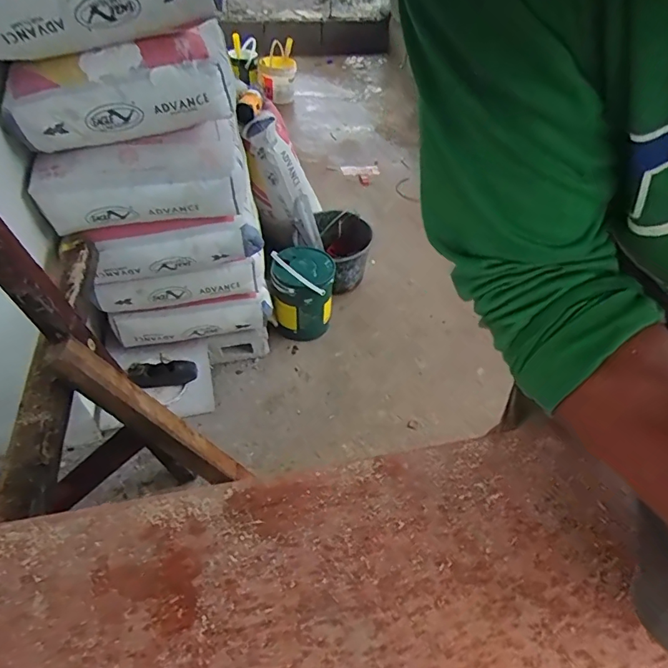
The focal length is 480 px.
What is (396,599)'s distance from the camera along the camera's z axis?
0.434 m

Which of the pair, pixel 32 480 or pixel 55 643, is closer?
pixel 55 643

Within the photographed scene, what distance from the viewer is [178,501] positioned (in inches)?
19.06

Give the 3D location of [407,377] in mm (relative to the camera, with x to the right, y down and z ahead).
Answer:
(210, 123, 1354)

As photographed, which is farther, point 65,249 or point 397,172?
point 397,172

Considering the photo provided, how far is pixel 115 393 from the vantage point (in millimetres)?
712

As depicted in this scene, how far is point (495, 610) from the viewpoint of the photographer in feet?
1.423

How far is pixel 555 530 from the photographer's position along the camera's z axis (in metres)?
0.490

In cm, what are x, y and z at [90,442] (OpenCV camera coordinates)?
(-56.1, 25.1, 110.0)

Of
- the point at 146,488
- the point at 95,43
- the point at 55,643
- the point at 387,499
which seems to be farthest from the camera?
the point at 146,488

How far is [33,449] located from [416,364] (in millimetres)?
1010

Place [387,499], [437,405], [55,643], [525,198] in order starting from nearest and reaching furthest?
[525,198]
[55,643]
[387,499]
[437,405]

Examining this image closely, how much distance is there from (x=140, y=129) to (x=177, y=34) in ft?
0.524

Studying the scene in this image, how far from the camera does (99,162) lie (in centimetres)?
82.5

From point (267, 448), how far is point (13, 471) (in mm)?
649

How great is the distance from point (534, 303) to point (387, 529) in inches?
11.86

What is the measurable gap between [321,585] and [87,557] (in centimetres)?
21.7

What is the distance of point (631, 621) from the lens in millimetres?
435

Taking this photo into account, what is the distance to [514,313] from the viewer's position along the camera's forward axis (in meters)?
0.285

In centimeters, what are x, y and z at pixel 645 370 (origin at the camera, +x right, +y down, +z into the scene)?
(15.8, 1.8, 24.2)

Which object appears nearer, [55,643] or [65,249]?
[55,643]

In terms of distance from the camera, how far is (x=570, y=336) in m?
0.265

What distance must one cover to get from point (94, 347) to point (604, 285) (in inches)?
27.88
